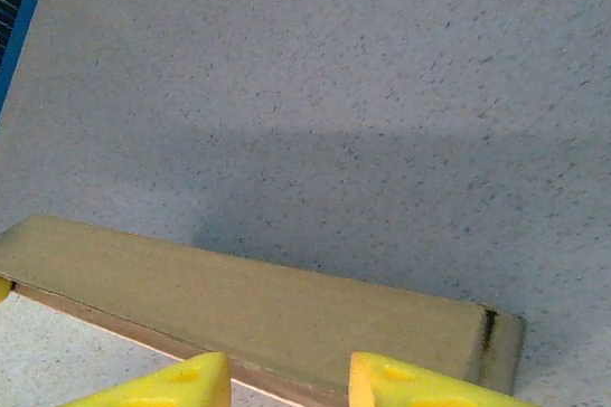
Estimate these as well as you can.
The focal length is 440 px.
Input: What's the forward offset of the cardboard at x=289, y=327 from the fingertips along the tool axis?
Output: It's 5.6 centimetres.
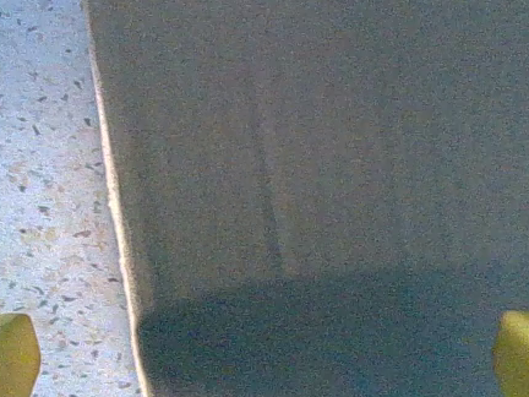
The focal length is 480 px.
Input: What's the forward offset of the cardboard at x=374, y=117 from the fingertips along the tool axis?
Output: It's 4.0 centimetres.
